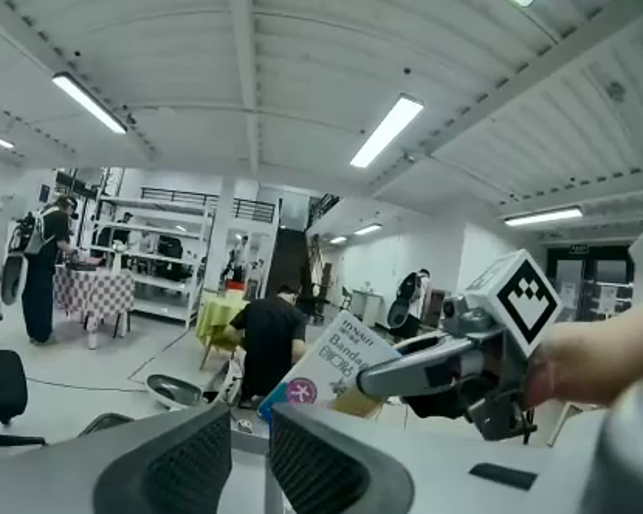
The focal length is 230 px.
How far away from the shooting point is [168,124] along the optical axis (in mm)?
2640

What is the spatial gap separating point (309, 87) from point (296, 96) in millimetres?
200

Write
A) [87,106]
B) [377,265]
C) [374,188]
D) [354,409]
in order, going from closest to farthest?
[354,409], [87,106], [374,188], [377,265]

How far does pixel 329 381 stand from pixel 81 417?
168.4 cm

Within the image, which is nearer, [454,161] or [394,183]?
[454,161]

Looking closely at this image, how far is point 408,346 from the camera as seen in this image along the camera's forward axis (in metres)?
0.246

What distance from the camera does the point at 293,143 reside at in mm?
3210

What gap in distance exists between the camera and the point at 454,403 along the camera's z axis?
0.189 meters

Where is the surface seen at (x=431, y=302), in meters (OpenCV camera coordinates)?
(1.864, 0.719, 3.908)

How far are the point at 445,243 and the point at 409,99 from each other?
9.608ft

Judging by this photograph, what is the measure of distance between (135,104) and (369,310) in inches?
218.45

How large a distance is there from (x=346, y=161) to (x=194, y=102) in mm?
2276

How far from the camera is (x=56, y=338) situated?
4.277 feet

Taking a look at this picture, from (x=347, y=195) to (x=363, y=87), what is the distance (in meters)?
2.226

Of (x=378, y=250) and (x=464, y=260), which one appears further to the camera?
(x=378, y=250)

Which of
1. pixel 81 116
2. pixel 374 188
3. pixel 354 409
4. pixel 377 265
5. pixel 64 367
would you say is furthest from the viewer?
pixel 377 265

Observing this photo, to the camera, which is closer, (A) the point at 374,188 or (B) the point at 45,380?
(B) the point at 45,380

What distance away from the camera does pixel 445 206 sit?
13.875 ft

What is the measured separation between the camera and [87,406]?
2.656ft

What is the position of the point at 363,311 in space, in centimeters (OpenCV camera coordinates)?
(98.0, 123.3, 536.9)

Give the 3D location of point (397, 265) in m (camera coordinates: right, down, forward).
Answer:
(1.674, 0.168, 5.282)

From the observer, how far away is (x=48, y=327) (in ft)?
3.948

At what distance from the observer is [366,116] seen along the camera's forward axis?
8.276 ft
